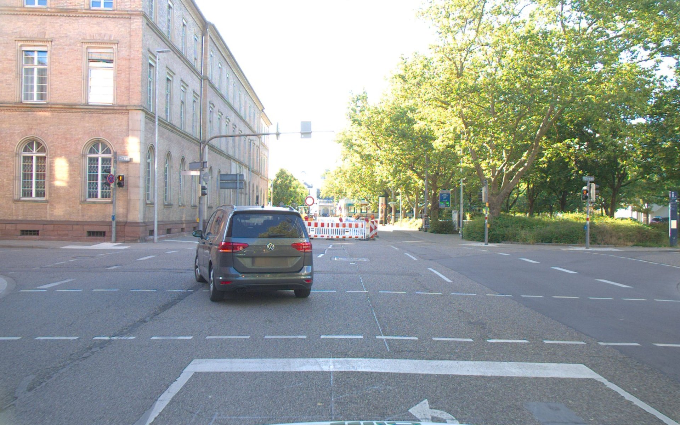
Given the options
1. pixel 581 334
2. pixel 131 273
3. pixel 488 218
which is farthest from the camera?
pixel 488 218

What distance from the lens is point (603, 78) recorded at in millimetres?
28748

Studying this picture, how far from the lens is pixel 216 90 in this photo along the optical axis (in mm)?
42027

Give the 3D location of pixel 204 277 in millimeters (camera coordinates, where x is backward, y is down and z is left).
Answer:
(-12236, 1386, 3017)

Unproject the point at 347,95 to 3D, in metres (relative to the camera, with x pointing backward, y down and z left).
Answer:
(-54.21, -10.28, -0.16)

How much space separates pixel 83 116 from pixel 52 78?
7.13 ft

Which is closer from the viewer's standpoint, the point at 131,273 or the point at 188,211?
the point at 131,273

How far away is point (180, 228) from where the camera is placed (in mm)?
33480

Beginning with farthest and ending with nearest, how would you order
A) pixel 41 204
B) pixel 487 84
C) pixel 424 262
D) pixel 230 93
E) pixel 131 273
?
1. pixel 230 93
2. pixel 487 84
3. pixel 41 204
4. pixel 424 262
5. pixel 131 273

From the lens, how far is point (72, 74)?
26.4 m

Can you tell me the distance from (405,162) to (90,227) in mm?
29578

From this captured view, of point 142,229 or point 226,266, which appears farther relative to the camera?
point 142,229

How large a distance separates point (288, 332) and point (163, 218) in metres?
24.7

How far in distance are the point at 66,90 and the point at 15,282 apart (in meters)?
16.2

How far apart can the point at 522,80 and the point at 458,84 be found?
4.28 meters

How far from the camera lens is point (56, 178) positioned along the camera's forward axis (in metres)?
26.1

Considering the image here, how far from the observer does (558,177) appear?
4371 cm

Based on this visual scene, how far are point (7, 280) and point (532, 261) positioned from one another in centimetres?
1531

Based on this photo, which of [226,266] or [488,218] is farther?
[488,218]

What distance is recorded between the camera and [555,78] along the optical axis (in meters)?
27.2

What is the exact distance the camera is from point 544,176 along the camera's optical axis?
50409 millimetres

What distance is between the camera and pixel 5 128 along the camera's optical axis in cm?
2632

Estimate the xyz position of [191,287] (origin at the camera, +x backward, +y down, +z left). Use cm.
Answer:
(-1167, 153, 315)
